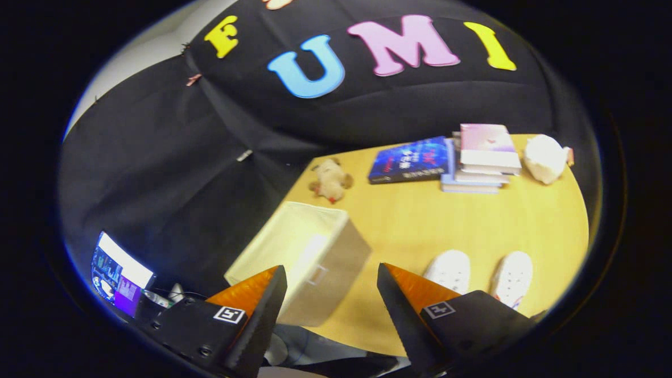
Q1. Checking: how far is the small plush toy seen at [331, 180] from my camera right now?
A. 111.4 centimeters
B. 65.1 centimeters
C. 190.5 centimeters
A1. B

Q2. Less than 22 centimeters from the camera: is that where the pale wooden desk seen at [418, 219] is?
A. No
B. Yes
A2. A

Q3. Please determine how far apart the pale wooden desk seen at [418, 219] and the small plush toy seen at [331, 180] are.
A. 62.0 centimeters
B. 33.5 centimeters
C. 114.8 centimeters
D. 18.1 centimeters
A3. B

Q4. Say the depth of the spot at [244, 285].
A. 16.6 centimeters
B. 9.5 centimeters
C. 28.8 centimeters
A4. B

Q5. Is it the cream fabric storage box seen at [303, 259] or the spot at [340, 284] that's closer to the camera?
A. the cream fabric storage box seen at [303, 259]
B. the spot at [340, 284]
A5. B

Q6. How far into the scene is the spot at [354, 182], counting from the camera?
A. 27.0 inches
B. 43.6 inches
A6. A

